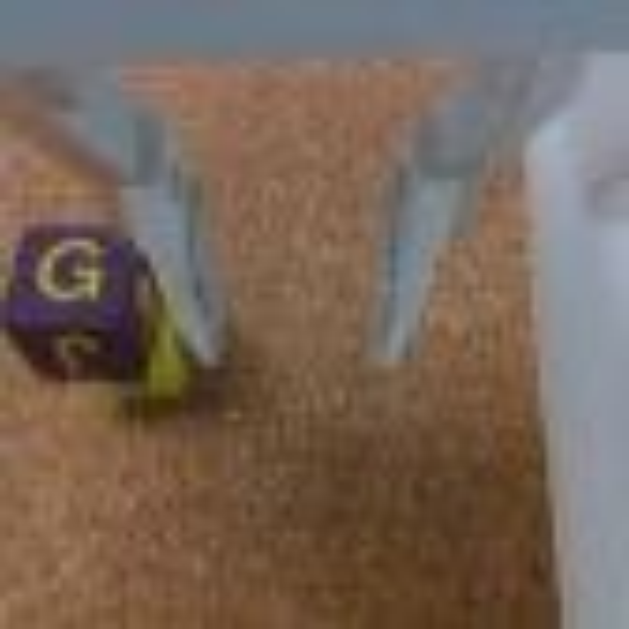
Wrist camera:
> When you look at this photo, can you tell me which of the two, the yellow cube or pixel (x=595, y=198), is positioned farther away from the camera that took it? Not visible? Then just say 'n/a'.
Pixel (x=595, y=198), by depth.
> hey which is further back, the purple block or pixel (x=438, y=535)
Not visible? Then just say 'n/a'.
Pixel (x=438, y=535) is deeper.
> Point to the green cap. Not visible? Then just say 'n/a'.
n/a
